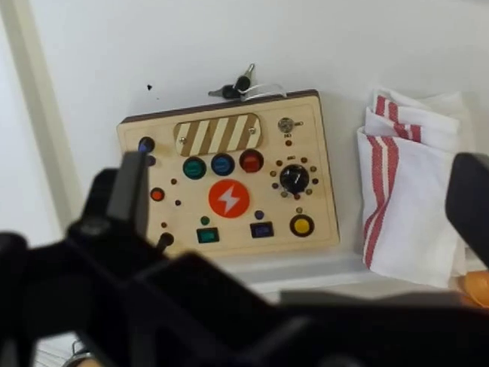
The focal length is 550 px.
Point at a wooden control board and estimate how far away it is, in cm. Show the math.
Location: (194, 193)
Opposite edges: (218, 105), (238, 254)
Size in pixels = √((238 - 218)² + (254 - 105)²) = 150 px
Physical size ≈ 15.3 cm
Depth = focal length · physical size / size in pixels = 550 · 15.3 / 150 = 56.1 cm
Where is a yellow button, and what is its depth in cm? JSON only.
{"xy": [303, 225], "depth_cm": 53.1}
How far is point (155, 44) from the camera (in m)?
0.545
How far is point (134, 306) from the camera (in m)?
0.097
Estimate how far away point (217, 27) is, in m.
0.529
